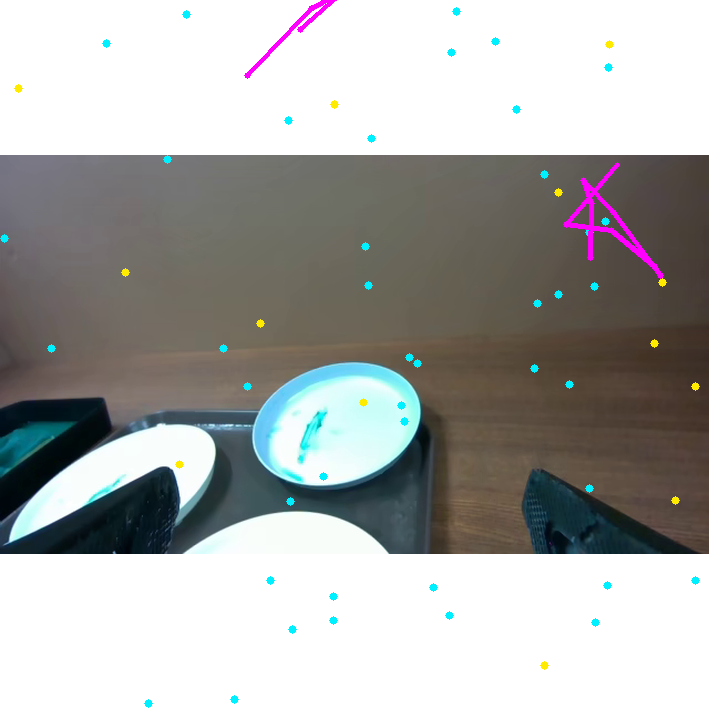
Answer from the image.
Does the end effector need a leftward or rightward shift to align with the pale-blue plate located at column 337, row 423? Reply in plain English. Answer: Left!
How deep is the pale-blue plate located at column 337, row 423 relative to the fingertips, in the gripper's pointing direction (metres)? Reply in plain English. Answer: Estimated 0.267 m.
